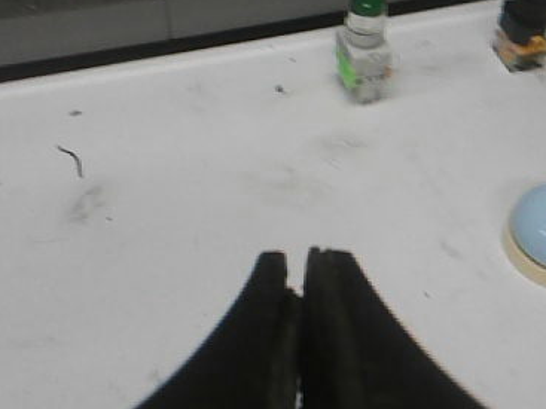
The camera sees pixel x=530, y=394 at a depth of 385 mm.
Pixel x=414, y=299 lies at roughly 422 mm from the camera.
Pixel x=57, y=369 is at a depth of 394 mm.
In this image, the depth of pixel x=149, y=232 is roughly 450 mm.
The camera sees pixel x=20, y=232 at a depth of 450 mm.
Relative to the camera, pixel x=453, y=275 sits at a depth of 432 mm.
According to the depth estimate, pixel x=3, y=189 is 471 mm from the camera.
